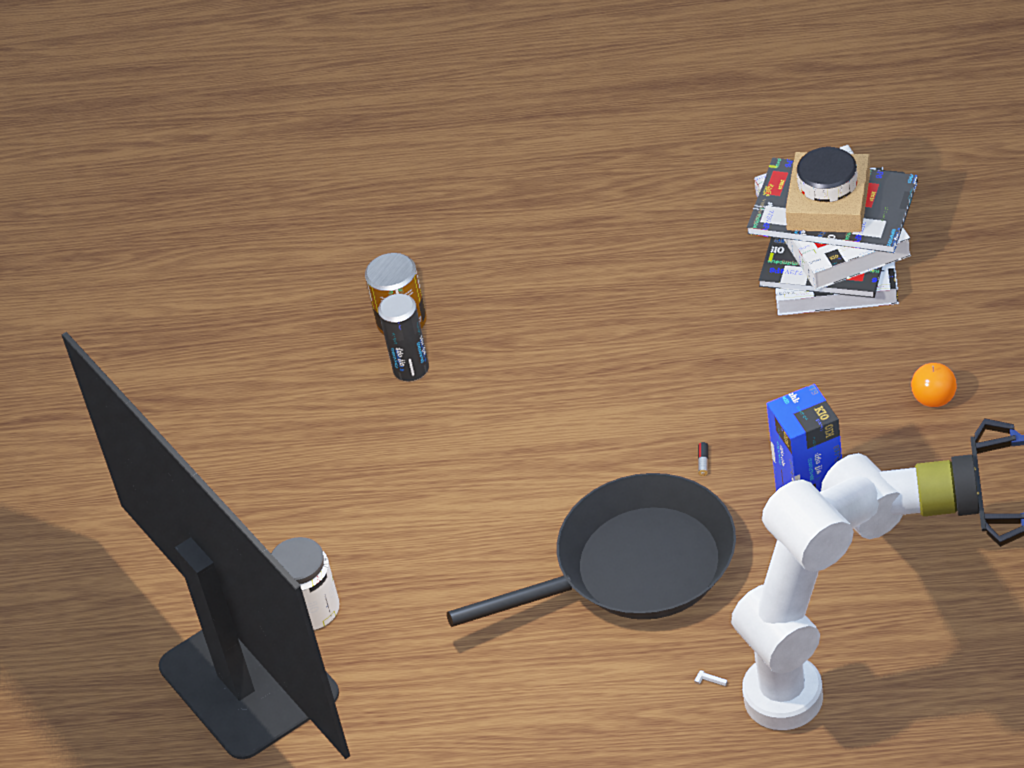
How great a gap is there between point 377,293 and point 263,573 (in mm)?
818

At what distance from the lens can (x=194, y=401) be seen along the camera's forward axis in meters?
4.47

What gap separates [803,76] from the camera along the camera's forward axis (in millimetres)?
4766

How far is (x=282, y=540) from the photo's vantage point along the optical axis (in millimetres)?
4276

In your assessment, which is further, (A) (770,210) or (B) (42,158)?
(B) (42,158)

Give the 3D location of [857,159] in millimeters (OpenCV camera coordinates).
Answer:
(494, -321, 4444)

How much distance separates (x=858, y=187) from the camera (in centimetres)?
440.6

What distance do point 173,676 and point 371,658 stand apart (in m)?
0.27

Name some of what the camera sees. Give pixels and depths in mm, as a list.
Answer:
- pan [633,550]: 4176 mm
- battery [703,458]: 4256 mm

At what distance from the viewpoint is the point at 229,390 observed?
4.48 metres

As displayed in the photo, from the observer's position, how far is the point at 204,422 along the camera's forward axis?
4445 mm

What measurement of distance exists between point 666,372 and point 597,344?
117mm

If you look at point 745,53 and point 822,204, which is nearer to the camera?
point 822,204

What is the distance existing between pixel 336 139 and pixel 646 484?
0.91m

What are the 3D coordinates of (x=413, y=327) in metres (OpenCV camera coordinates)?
(-0.138, -0.079, 4.369)

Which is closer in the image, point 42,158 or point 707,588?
point 707,588

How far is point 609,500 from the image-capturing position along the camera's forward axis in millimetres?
4212

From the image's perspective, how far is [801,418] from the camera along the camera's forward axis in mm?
4057
